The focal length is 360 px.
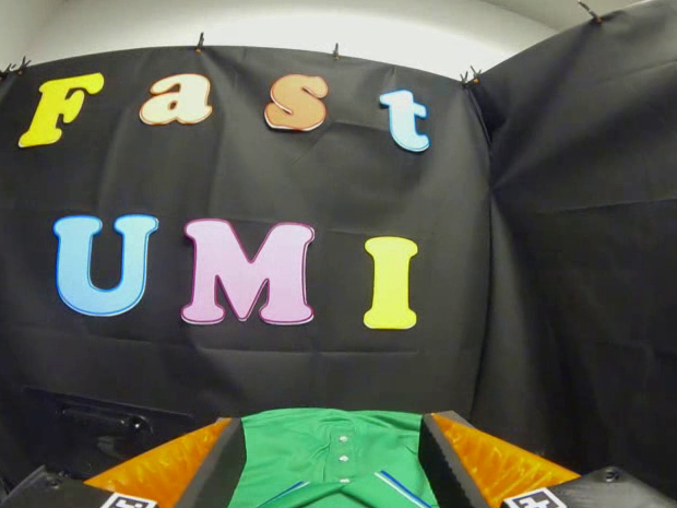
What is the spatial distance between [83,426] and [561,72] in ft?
4.550

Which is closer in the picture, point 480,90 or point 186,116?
point 186,116

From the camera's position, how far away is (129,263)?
839 mm

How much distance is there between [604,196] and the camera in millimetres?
637

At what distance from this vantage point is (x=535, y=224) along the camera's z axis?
856 millimetres

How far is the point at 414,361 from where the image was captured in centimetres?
97.3

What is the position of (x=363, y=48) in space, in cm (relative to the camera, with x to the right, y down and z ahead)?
(9.5, -91.4, 116.8)

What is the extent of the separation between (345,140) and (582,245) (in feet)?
2.468

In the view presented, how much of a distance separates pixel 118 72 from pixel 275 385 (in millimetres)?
1292

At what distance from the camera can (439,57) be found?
123.7 cm

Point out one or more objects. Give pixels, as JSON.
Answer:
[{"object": "folded green polo shirt", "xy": [328, 480]}]

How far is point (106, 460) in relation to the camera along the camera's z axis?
1.336 ft

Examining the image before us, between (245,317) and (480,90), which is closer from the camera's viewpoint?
(245,317)

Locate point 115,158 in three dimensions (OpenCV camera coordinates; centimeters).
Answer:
(-65.7, -33.5, 87.8)

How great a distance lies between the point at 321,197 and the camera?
101.3cm

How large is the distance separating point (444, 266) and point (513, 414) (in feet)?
1.772

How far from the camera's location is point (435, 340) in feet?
3.241

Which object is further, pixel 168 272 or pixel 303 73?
pixel 303 73
